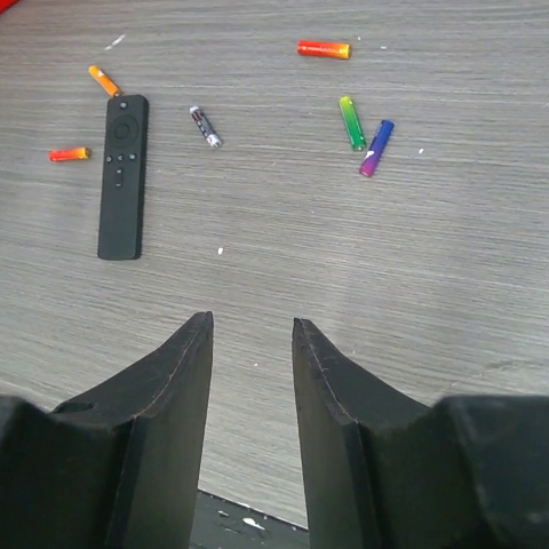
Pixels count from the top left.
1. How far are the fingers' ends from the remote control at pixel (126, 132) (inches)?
12.3 in
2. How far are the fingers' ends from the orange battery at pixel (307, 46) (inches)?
11.6 in
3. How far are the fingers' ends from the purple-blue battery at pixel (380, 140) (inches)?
9.3 in
